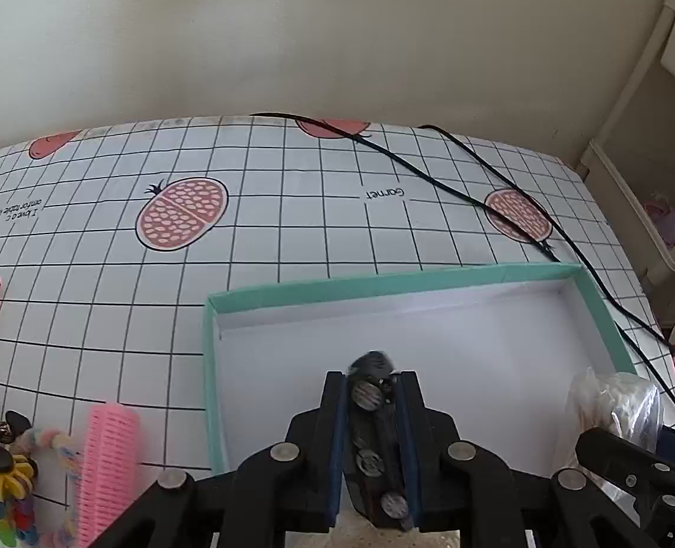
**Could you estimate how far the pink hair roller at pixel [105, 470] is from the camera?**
11.1 centimetres or so.

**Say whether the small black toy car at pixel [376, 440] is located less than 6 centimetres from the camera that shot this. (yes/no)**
No.

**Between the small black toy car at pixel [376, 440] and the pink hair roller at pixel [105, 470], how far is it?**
approx 11.3 centimetres

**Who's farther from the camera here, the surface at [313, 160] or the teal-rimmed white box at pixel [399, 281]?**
I think the surface at [313, 160].

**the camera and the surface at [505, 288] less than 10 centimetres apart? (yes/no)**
No.

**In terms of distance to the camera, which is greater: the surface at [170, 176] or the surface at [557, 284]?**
The surface at [170, 176] sits farther back.

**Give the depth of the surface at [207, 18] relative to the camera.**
Maybe 28.2 centimetres.

